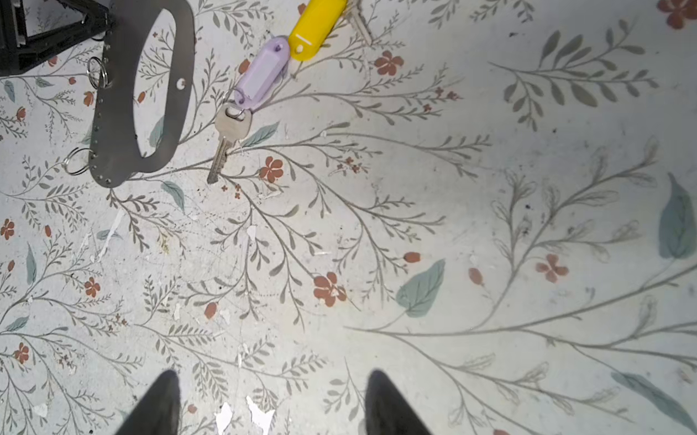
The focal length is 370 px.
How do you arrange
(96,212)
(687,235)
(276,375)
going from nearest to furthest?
(687,235) < (276,375) < (96,212)

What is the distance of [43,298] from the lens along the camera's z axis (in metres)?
0.259

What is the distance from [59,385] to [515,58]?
365 mm

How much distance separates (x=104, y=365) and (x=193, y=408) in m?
0.078

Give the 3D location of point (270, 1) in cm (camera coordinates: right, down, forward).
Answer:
(-5.1, -13.3, 22.9)

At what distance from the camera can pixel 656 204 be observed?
19.8cm

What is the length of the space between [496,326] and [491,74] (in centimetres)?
12.1

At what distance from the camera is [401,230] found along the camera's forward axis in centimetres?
21.6

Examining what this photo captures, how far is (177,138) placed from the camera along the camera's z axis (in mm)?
240

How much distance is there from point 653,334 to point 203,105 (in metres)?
0.262

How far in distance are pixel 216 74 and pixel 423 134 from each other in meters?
0.140

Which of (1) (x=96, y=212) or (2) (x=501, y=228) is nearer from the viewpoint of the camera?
(2) (x=501, y=228)

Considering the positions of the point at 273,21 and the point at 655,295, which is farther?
the point at 273,21

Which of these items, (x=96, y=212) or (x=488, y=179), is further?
(x=96, y=212)

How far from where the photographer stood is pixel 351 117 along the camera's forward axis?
0.221 m

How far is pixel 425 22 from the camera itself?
0.214m

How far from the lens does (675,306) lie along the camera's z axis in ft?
0.647

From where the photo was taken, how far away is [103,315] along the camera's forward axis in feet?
0.819

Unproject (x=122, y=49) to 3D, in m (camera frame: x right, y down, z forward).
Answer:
(-0.172, -0.120, 0.249)

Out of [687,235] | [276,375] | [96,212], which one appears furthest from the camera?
[96,212]

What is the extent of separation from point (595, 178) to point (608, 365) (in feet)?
0.262

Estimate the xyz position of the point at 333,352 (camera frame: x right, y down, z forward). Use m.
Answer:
(-0.011, 0.071, 0.222)

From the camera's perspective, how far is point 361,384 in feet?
0.719
